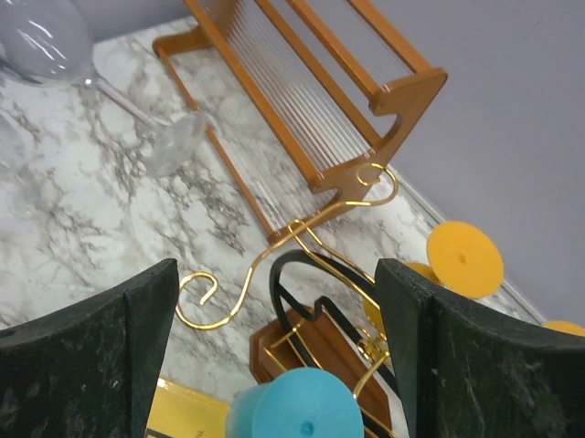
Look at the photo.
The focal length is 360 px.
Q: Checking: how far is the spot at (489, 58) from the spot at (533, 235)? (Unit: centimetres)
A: 29 centimetres
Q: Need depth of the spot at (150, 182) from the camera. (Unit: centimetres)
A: 60 centimetres
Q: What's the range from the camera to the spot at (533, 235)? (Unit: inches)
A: 23 inches
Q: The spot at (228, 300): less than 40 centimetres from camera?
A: no
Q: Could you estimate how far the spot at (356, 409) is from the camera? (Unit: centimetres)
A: 24 centimetres
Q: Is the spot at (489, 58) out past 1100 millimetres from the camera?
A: no
